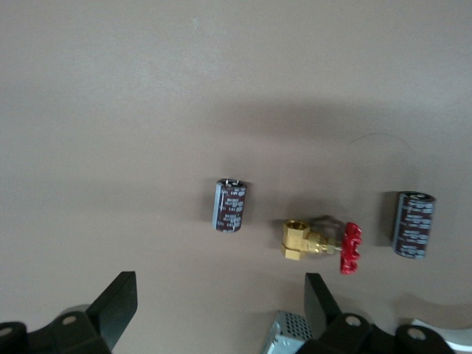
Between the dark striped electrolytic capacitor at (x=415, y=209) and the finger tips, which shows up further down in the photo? the finger tips
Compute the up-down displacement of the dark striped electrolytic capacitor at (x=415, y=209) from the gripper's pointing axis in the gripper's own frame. 25 mm up
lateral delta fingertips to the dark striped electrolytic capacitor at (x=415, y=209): 177 mm right
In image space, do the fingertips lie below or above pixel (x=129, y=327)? above
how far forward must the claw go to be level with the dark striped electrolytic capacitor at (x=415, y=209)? 106 mm
